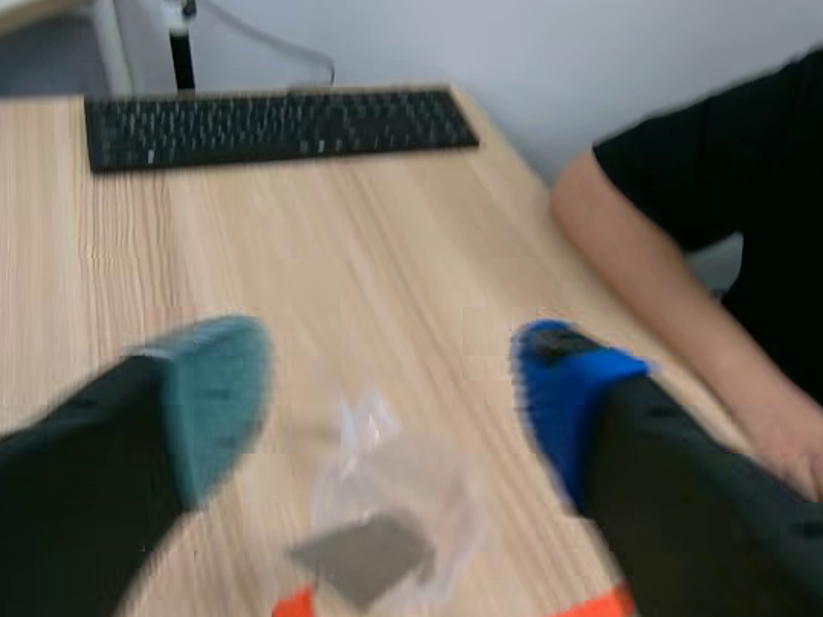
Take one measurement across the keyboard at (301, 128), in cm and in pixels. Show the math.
Actual span ~ 41.0 cm
Edge pixels: (87, 136), (465, 122)
Span in the image = sqrt((465 - 87)**2 + (136 - 122)**2) = 378 px
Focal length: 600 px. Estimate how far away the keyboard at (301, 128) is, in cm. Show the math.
Distance from the camera = focal length * actual span / span in the image = 600 * 41.0 / 378 = 65.1 cm
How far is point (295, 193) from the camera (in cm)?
60.5
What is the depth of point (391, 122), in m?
0.699
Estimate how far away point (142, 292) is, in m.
0.489
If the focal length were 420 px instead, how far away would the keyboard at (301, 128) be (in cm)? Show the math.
Distance from the camera = focal length * actual span / span in the image = 420 * 41.0 / 378 = 45.6 cm
